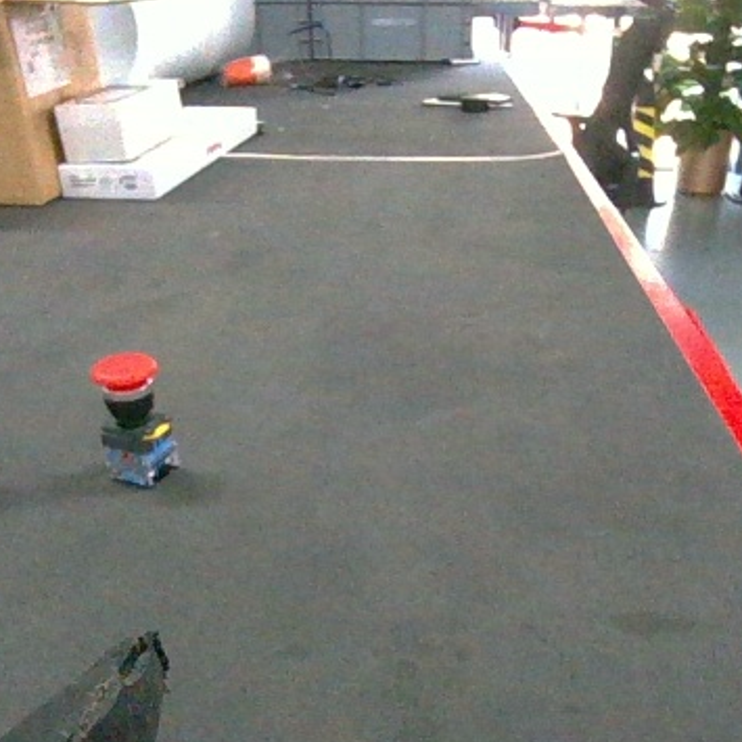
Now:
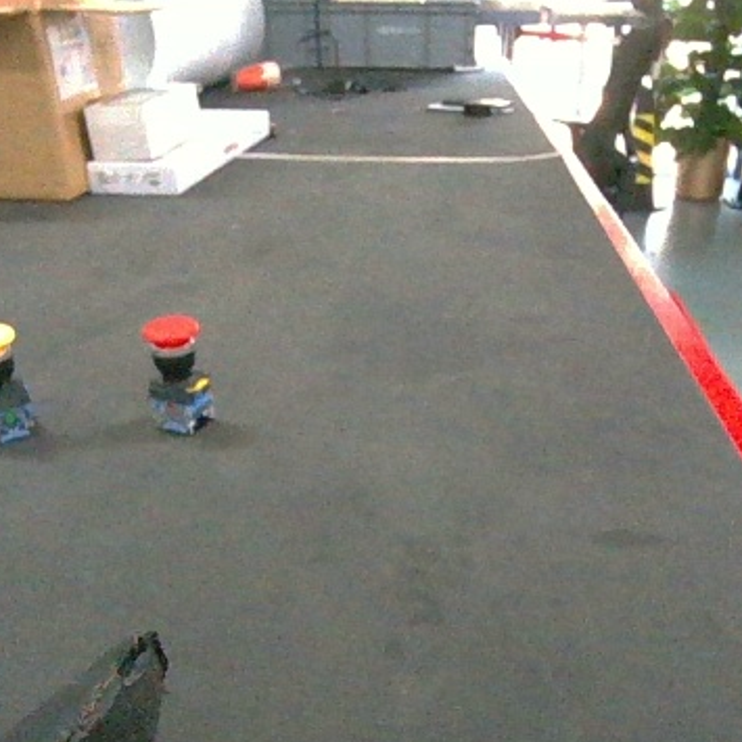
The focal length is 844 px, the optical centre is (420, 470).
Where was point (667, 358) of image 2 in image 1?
[688, 390]
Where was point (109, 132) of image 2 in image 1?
[82, 132]
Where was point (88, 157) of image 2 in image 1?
[60, 159]
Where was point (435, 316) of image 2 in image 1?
[430, 338]
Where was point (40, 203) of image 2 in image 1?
[6, 209]
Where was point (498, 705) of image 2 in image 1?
out of view
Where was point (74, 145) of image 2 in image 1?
[43, 146]
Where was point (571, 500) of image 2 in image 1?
[585, 570]
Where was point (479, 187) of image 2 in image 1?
[477, 189]
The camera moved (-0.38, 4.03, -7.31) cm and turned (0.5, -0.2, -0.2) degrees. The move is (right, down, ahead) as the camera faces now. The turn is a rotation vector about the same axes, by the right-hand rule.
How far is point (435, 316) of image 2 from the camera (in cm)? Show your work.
Same point in image 1: (430, 338)
Lens distortion: small
Corrected for the turn = (430, 338) rotated by (-0.5, 0.2, 0.2) degrees = (433, 346)
Shift in y = 346 − 316 = 30 px
Pixels from centre = 346 − 470 = -124 px
Depth = (focal length × move down − pixels from centre × move ahead) / shift = (844 × 4.03 − (-124) × (-7.31)) / 30 = (3401.32 − 906.44) / 30 = 2494.88 / 30 = 83.2 cm
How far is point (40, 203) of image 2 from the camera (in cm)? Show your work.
Same point in image 1: (6, 209)
Lens distortion: small
Corrected for the turn = (6, 209) rotated by (-0.5, 0.2, 0.2) degrees = (12, 216)
Shift in x = 12 − 40 = -28 px
Pixels from centre = 12 − 420 = -408 px
Depth = (focal length × move right − pixels from centre × move ahead) / shift = (844 × (-0.38) − (-408) × (-7.31)) / (-28) = (-320.72 − 2982.48) / (-28) = -3303.2 / (-28) = 118.0 cm
